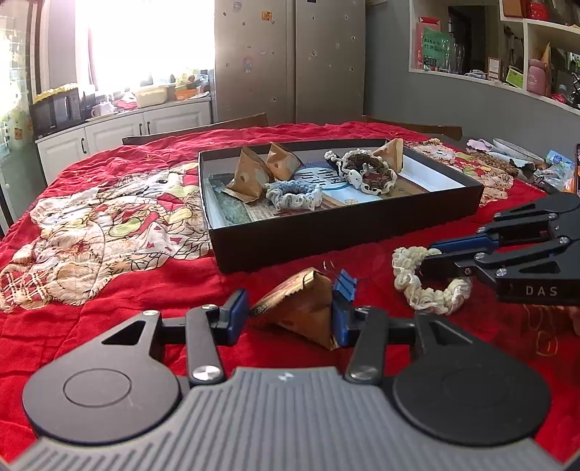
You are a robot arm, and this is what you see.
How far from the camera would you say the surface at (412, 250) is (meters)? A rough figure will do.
I'd estimate 0.19 m.
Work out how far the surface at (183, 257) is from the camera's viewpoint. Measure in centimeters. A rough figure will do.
About 22 cm from the camera.
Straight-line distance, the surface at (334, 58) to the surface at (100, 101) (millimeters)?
Roughly 1688 mm in a straight line.
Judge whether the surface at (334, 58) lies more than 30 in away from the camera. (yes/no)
yes
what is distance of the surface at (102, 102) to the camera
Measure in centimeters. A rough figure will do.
149 cm, roughly.
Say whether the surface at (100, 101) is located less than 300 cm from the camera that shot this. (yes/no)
yes
